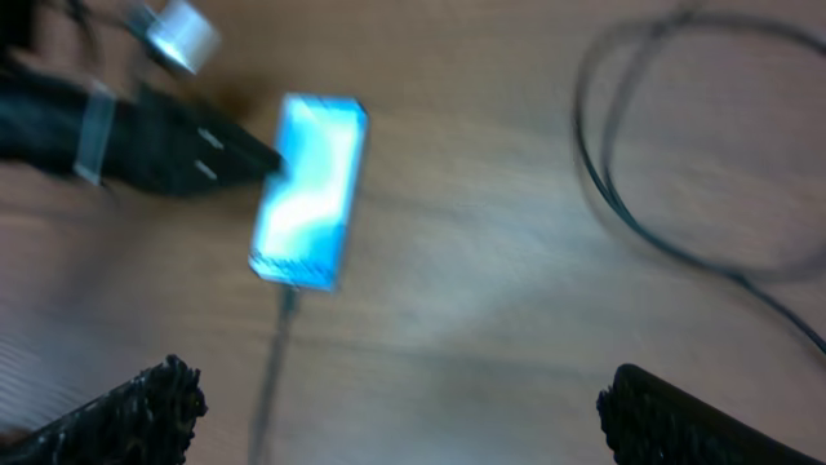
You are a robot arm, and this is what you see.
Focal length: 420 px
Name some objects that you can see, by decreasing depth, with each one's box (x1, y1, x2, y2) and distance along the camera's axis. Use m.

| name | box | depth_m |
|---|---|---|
| black cable | [248, 284, 299, 465] | 0.336 |
| black cable | [572, 8, 826, 354] | 0.327 |

